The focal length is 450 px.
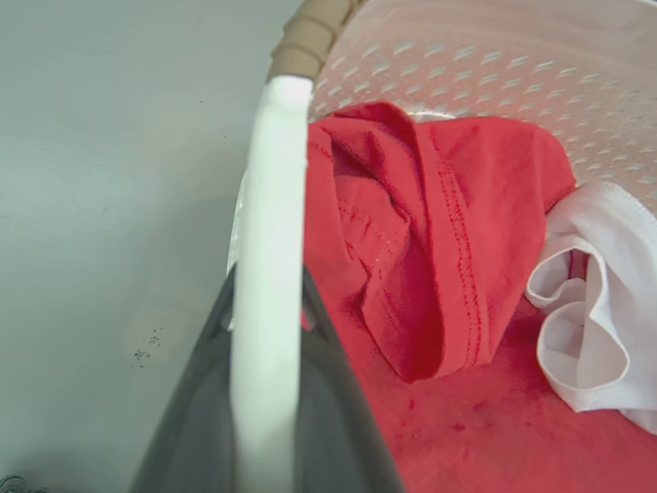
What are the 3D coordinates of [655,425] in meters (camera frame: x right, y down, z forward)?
(0.139, 0.077, 0.204)

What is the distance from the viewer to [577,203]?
212mm

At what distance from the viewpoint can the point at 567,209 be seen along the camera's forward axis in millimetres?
212

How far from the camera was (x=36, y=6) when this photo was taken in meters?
0.30

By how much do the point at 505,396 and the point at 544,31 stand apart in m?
0.14

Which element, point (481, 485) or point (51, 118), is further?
point (51, 118)

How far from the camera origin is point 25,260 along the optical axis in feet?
1.02

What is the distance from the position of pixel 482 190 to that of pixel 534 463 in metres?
0.11

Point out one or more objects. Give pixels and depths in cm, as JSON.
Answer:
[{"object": "white cloth", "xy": [614, 320], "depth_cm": 20.1}, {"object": "red garment", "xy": [439, 274], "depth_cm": 17.3}, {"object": "basket", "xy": [596, 79], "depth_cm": 20.5}]

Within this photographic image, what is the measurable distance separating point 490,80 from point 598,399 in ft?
0.47

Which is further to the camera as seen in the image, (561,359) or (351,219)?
(561,359)

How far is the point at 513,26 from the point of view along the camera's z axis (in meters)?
0.17

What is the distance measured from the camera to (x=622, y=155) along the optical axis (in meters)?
0.25

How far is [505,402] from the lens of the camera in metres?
0.20

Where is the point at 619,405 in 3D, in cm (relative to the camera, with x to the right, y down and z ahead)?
(12.4, 6.8, 20.5)

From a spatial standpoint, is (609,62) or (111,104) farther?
(111,104)

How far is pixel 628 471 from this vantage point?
200 mm

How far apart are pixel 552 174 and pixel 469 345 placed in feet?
0.30
